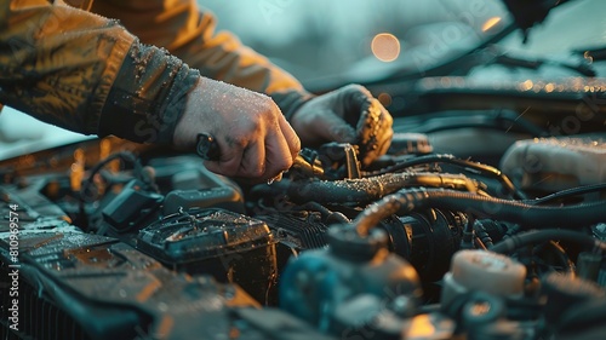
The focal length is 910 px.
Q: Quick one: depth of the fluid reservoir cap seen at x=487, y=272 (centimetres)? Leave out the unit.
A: 72.1
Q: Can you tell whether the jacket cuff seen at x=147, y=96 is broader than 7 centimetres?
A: yes
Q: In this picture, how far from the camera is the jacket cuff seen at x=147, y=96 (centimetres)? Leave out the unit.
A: 96.5
